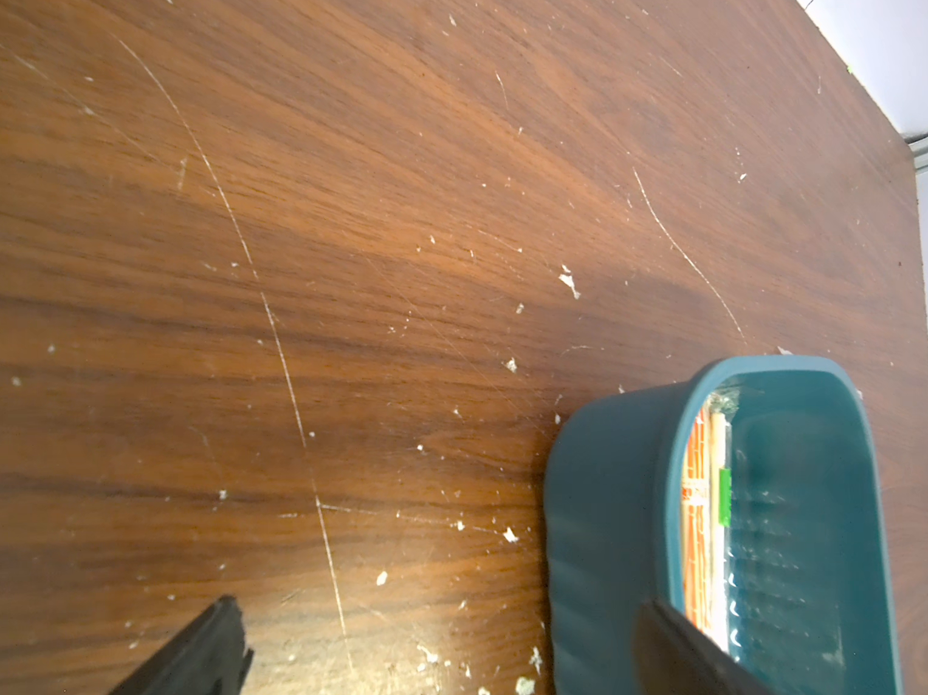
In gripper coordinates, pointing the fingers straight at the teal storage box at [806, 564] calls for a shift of 19 cm right and 9 cm down.
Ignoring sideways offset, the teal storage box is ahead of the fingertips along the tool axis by 9 cm.
